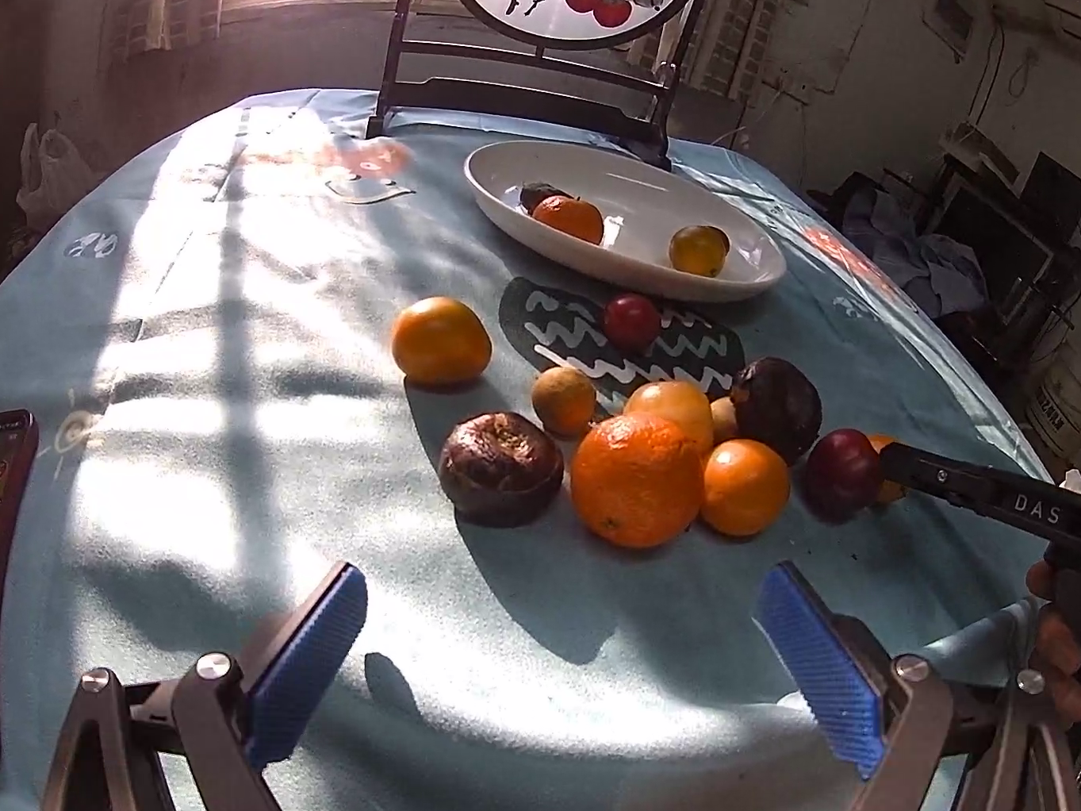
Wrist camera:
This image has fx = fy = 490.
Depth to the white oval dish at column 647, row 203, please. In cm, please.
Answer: 42.1 cm
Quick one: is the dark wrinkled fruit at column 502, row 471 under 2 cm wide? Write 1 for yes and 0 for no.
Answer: 0
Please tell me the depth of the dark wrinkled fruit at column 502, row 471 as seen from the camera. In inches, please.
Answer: 6.1 in
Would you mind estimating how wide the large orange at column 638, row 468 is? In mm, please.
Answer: 43 mm
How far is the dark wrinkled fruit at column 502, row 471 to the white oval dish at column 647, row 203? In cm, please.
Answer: 36.1 cm
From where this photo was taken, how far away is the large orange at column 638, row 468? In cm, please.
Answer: 14.9 cm
